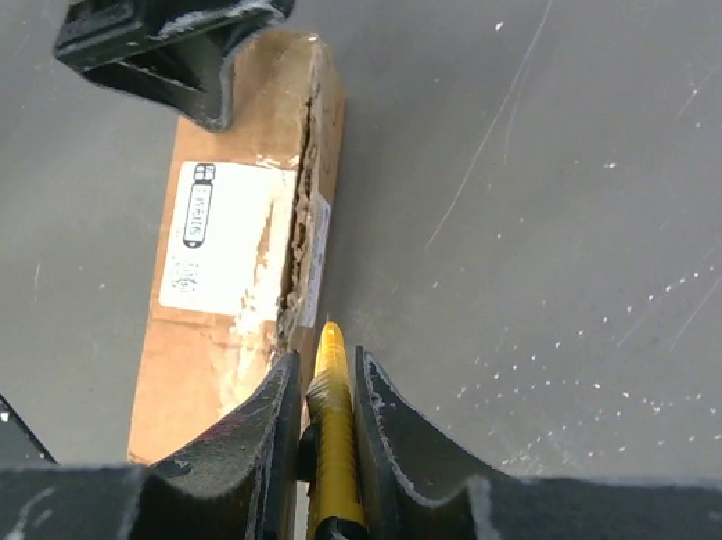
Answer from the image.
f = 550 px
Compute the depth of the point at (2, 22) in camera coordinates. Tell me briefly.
Somewhere near 15.9 inches.
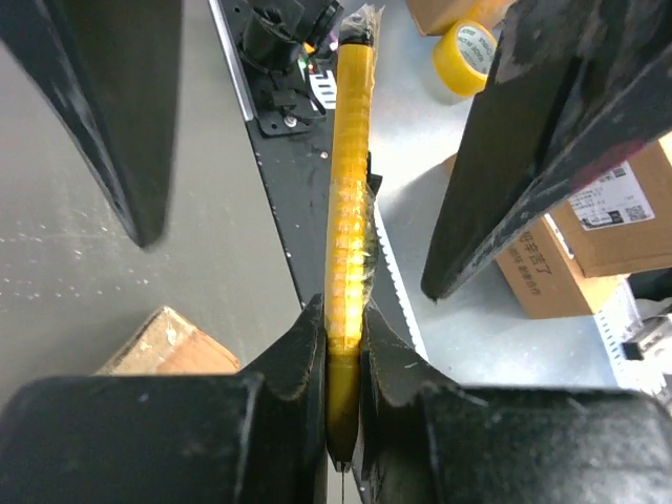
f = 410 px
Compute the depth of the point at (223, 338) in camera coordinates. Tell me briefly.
Somewhere near 15.0 inches.
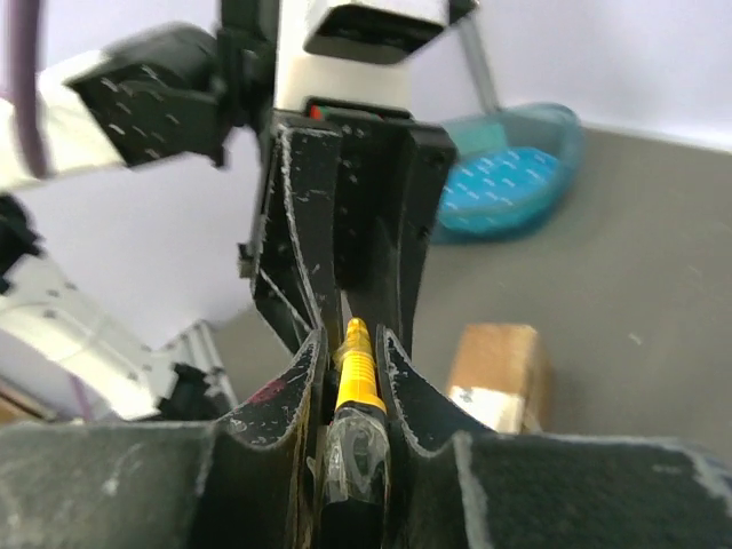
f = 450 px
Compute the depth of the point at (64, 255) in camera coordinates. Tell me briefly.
Somewhere near 27.3 inches.
